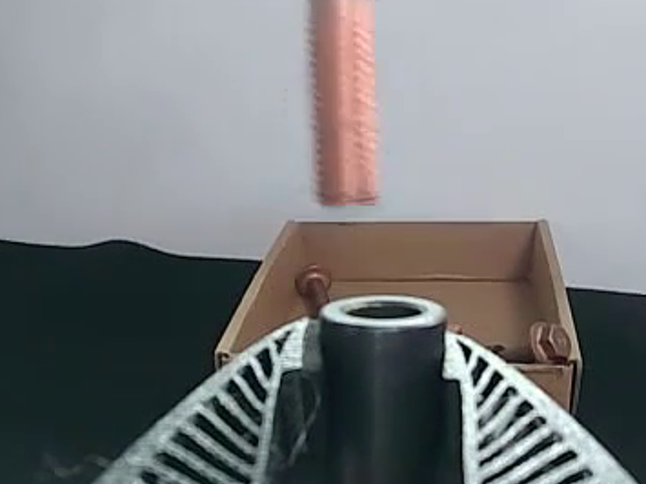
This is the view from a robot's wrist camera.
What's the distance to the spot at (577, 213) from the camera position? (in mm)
Roughly 464 millimetres.
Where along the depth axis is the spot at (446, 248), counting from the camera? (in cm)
About 48.2 centimetres.
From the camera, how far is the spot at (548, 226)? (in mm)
465 millimetres or so.
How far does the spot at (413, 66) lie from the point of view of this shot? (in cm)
Somewhere near 46.1 centimetres.
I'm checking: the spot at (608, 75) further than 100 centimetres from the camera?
Nope.
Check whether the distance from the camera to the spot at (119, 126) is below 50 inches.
Yep.
